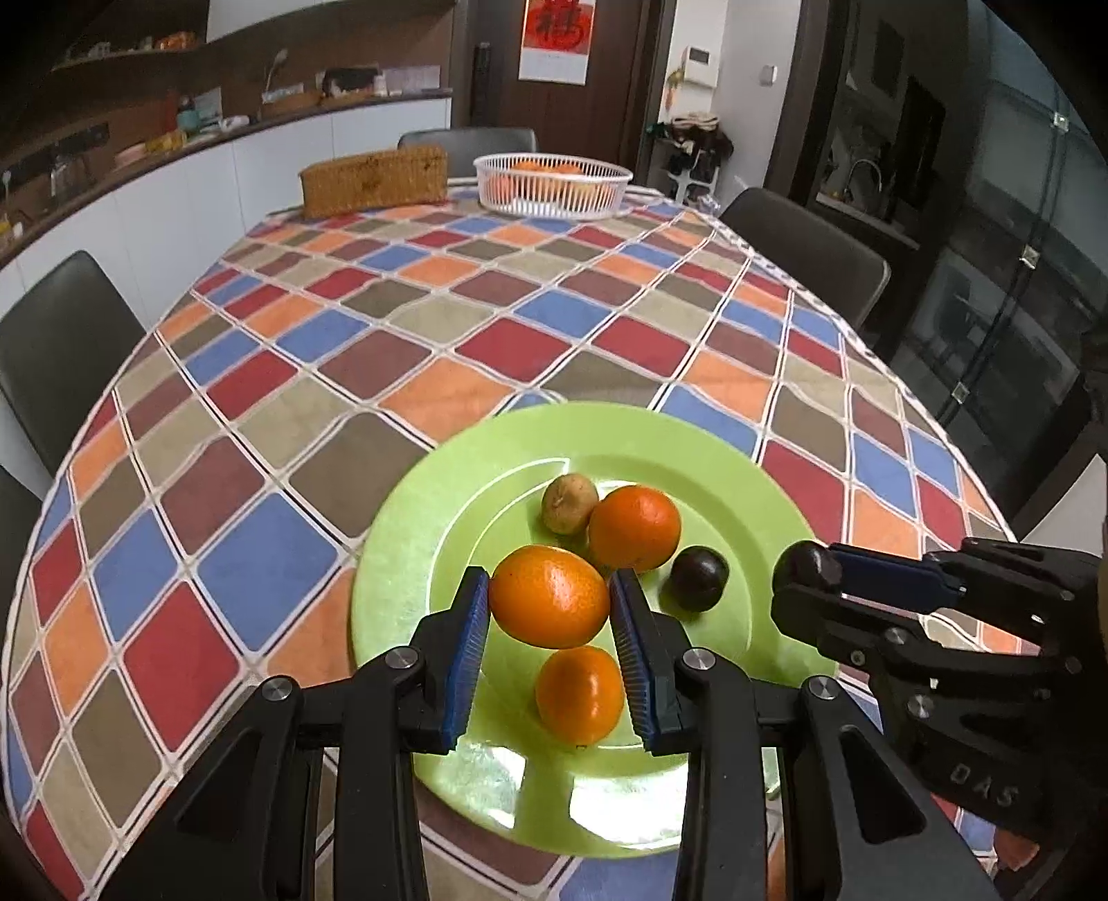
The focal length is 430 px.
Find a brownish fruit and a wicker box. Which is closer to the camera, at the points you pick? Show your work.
Brownish fruit: pixel (568, 502), depth ≈ 18.5 cm
Wicker box: pixel (374, 181), depth ≈ 53.8 cm
Comparison: 18.5 < 53.8
Answer: brownish fruit
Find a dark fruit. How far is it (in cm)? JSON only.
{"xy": [700, 576], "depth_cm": 16.9}
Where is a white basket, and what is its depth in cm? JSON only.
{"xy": [554, 202], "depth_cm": 55.8}
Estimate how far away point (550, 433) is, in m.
0.226
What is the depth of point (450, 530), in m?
0.186
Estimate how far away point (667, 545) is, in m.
0.172
